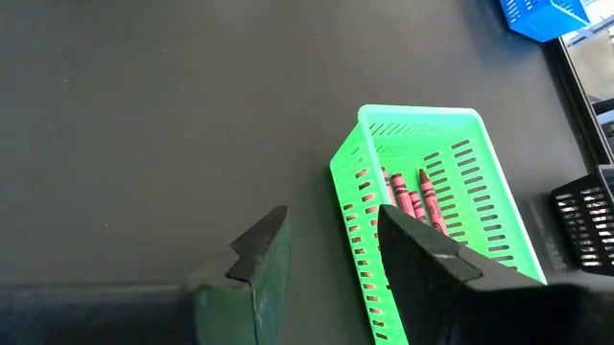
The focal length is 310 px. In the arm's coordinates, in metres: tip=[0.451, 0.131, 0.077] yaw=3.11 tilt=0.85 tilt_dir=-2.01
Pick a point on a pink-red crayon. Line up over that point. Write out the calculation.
Pink-red crayon: at (425, 182)
Where the gripper would land: (267, 256)
Gap right in the image ≈ 0.124 m
Gap up in the image ≈ 0.063 m
Image right, in the arm's axes = (cos(yaw), sin(yaw)) = (cos(3.11), sin(3.11)) = (-1.000, 0.032)
Image up, in the arm's axes = (-sin(yaw), cos(yaw)) = (-0.032, -1.000)
Move = gap right · image right + gap up · image up = 0.124 · (-1.000, 0.032) + 0.063 · (-0.032, -1.000) = (-0.126, -0.059) m
Target = tip + move = (0.451, 0.131) + (-0.126, -0.059) = (0.325, 0.072) m
Length of the move = √((-0.126)² + (-0.059)²) = 0.139 m
Lined up before the move (within 0.02 m)? 0.139 ≥ 0.02, so no
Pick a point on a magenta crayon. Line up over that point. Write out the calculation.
Magenta crayon: at (399, 186)
Where the gripper would land: (267, 256)
Gap right in the image ≈ 0.094 m
Gap up in the image ≈ 0.054 m
Image right, in the arm's axes = (cos(yaw), sin(yaw)) = (cos(3.11), sin(3.11)) = (-1.000, 0.032)
Image up, in the arm's axes = (-sin(yaw), cos(yaw)) = (-0.032, -1.000)
Move = gap right · image right + gap up · image up = 0.094 · (-1.000, 0.032) + 0.054 · (-0.032, -1.000) = (-0.096, -0.051) m
Target = tip + move = (0.451, 0.131) + (-0.096, -0.051) = (0.355, 0.080) m
Length of the move = √((-0.096)² + (-0.051)²) = 0.109 m
Lined up before the move (within 0.02 m)? 0.109 ≥ 0.02, so no
